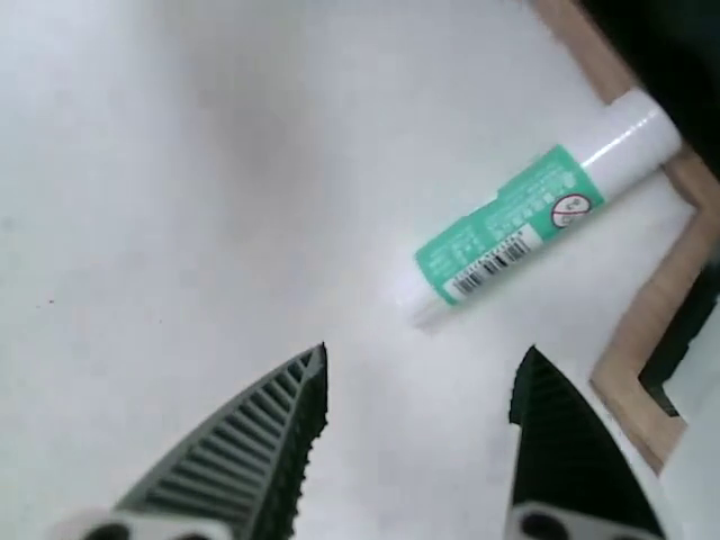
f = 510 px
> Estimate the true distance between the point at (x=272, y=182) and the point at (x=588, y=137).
3.4 in
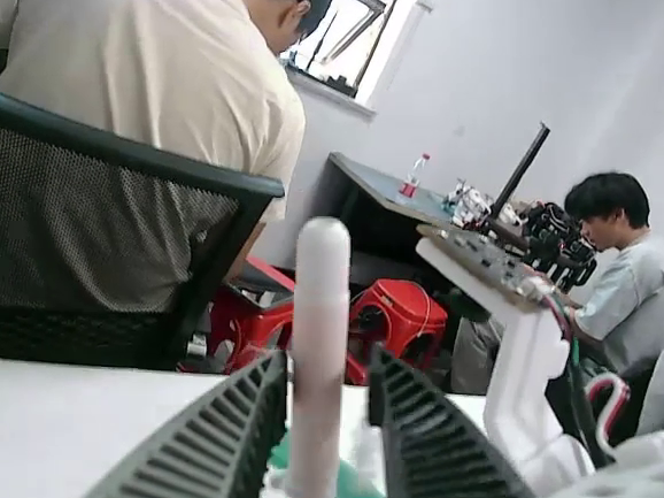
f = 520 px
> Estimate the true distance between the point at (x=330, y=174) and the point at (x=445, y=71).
26.9 in
